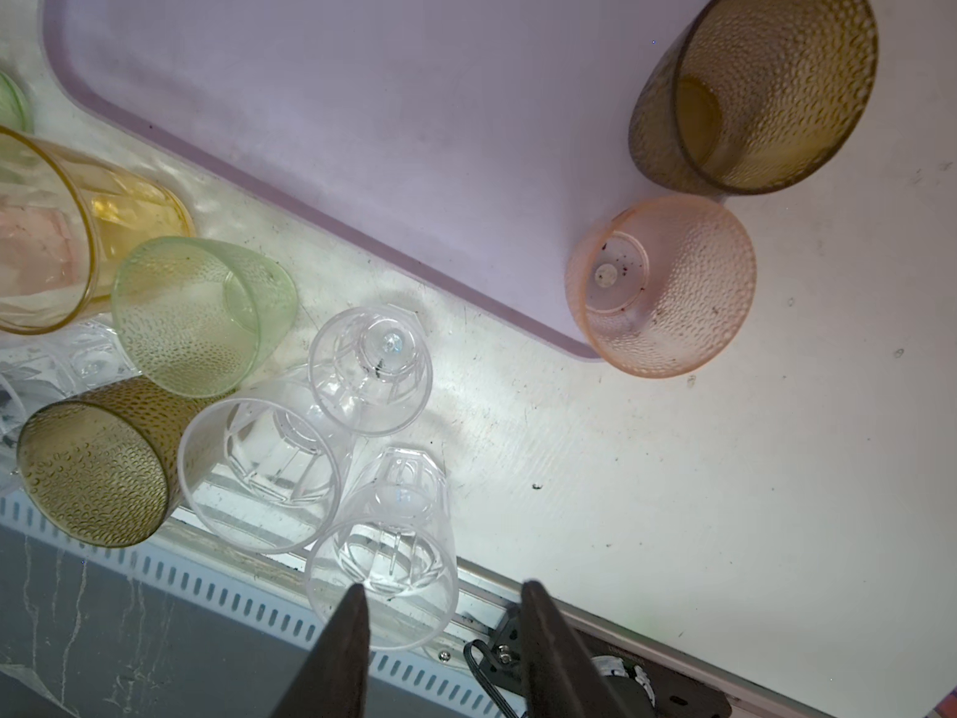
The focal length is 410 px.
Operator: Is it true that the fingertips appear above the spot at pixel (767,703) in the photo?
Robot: Yes.
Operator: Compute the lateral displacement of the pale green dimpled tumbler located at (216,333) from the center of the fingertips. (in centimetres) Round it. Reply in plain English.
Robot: About 11 cm to the left, I think.
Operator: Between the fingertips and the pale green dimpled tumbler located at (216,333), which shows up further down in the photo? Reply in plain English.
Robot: The fingertips are further down in the photo.
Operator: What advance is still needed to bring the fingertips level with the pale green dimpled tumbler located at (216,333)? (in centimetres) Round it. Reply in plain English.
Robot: 13 cm ahead.
